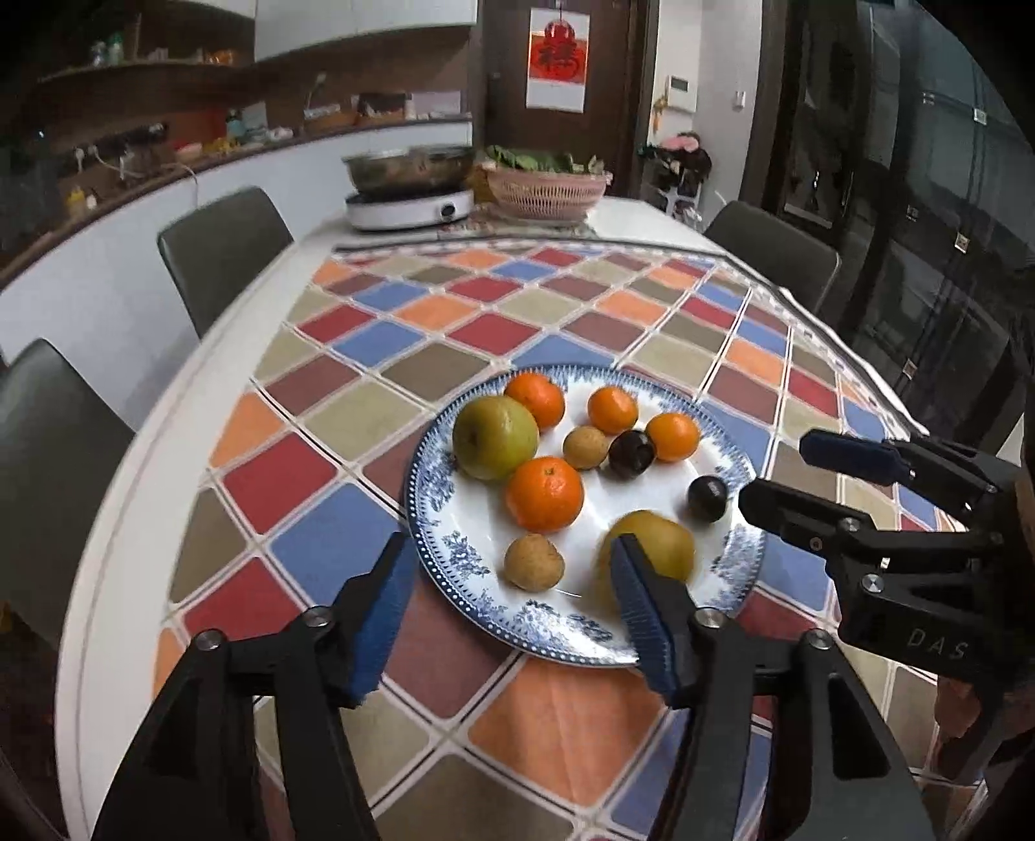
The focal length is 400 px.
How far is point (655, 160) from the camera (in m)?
1.622
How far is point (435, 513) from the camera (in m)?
0.204
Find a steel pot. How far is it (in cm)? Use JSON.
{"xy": [407, 188], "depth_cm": 56.6}
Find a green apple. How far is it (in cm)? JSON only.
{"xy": [495, 438], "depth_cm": 20.7}
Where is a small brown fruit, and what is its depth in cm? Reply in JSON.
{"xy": [533, 561], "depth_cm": 17.4}
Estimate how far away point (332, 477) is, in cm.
23.2
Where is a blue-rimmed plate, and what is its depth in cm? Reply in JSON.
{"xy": [453, 583], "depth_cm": 17.5}
